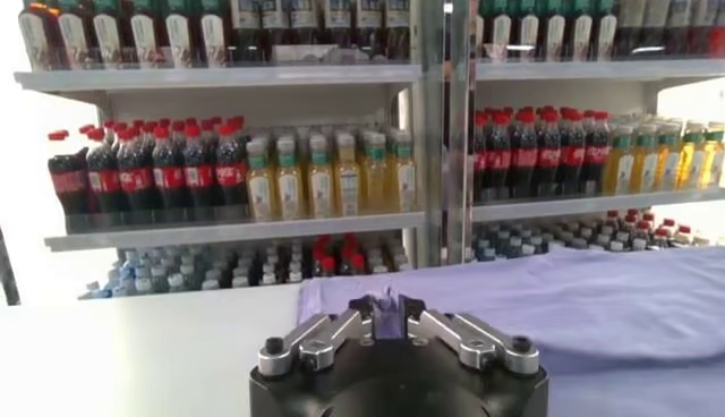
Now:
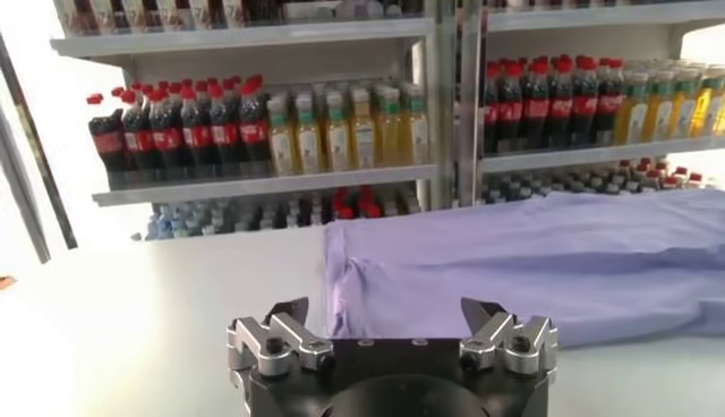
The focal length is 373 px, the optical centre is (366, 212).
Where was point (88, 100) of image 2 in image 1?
[51, 136]
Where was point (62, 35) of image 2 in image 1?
[29, 69]
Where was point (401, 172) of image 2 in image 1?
[387, 220]
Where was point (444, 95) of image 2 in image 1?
[431, 142]
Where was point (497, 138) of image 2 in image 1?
[485, 186]
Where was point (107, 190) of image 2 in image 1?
[62, 234]
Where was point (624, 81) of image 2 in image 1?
[610, 132]
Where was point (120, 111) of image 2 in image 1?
[86, 149]
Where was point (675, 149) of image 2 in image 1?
[661, 200]
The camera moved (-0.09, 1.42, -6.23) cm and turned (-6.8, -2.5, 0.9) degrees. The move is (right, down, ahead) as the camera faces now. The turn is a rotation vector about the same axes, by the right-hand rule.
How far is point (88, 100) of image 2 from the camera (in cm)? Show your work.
Match in image 1: (51, 136)
Lens distortion: small
Corrected for the turn = (51, 136) rotated by (6.8, 2.5, -0.9) degrees = (67, 97)
Parallax in x = 67 − 88 = -21 px
Pixels from centre = 67 − 366 = -299 px
Depth = (focal length × move right − pixels from centre × move ahead) ÷ parallax = (373 × (-0.09) − (-299) × (-6.23)) ÷ (-21) = (-33.57 − 1862.77) ÷ (-21) = -1896.34 ÷ (-21) = 90.3 cm
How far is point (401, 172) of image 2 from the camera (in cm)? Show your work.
Match in image 1: (387, 220)
Lens distortion: small
Corrected for the turn = (387, 220) rotated by (6.8, 2.5, -0.9) degrees = (403, 175)
Parallax in y = 175 − 172 = 3 px, too small to triangulate
Depth by eye ≈ 99.7 cm
